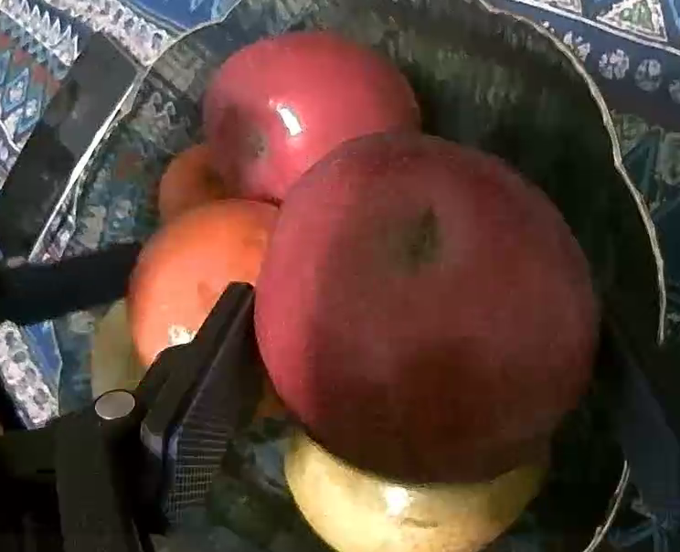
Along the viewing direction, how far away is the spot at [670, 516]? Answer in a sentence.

The estimated depth of the spot at [670, 516] from the camera is 67 mm.

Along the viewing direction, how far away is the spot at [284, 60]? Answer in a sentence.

The estimated depth of the spot at [284, 60] from the camera is 171 mm.

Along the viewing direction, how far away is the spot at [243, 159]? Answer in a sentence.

The estimated depth of the spot at [243, 159] from the camera is 179 mm.

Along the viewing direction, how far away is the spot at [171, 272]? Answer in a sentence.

The estimated depth of the spot at [171, 272] from the camera is 158 mm.

